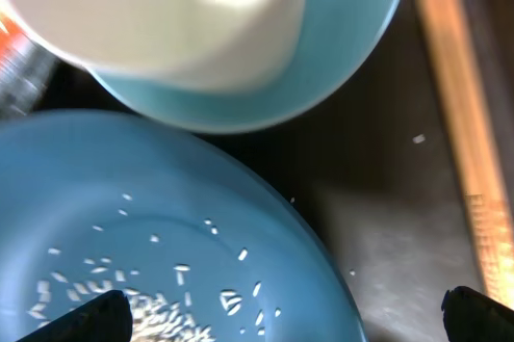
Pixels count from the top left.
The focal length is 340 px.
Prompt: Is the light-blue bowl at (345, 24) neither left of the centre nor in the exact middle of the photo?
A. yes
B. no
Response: A

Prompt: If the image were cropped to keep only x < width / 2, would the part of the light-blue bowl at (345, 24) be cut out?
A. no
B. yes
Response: B

